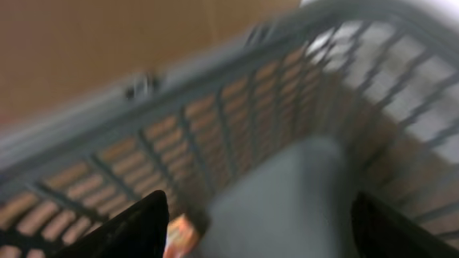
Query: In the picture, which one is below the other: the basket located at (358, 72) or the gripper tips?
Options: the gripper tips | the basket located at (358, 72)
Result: the gripper tips
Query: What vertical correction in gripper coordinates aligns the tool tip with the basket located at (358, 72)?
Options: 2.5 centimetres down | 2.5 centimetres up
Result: 2.5 centimetres down
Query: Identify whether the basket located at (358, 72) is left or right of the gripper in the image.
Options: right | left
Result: right
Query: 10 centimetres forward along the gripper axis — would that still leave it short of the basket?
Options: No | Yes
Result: Yes
